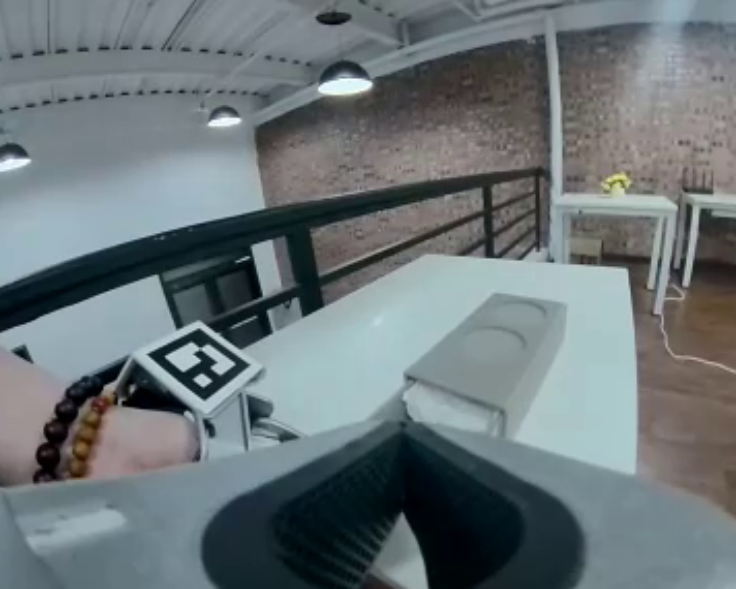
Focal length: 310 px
**Question:** Camera-to-surface at x=385, y=319 range in inches?
**Answer:** 24.0 inches.

**Question:** Camera distance of the surface at x=338, y=317 in inches?
**Answer:** 25.7 inches.

**Question:** Need the closer of the surface at x=470, y=110 and the surface at x=513, y=395 to the camera.
**Answer:** The surface at x=513, y=395.

**Question:** Tell which is farther away: the surface at x=304, y=3 or the surface at x=302, y=34.
**Answer:** The surface at x=302, y=34.

**Question:** Estimate the real-world distance between the surface at x=385, y=319 and the surface at x=304, y=3. In inches, please.
**Answer:** 114.8 inches.

**Question:** Depth estimate for the surface at x=164, y=267, please. In inches, please.
**Answer:** 22.2 inches.

**Question:** Checking: how far is the surface at x=338, y=317 from the surface at x=164, y=267 in inches?
**Answer:** 14.1 inches.

